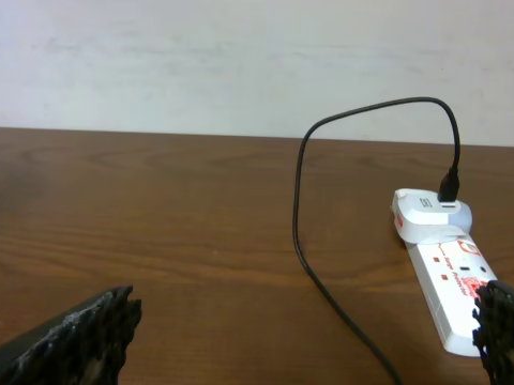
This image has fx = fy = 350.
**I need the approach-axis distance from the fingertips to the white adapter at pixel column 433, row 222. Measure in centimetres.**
Roughly 21.4 cm ahead of the tips.

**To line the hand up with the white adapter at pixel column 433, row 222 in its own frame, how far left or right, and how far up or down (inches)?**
The sideways and vertical offset from the gripper's axis to the white adapter at pixel column 433, row 222 is 5.0 in right and 3.6 in down.

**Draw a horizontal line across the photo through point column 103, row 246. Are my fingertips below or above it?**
The fingertips appear below point column 103, row 246 in the photo.

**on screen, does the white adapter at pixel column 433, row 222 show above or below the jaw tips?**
In the photo, the white adapter at pixel column 433, row 222 is above the jaw tips.

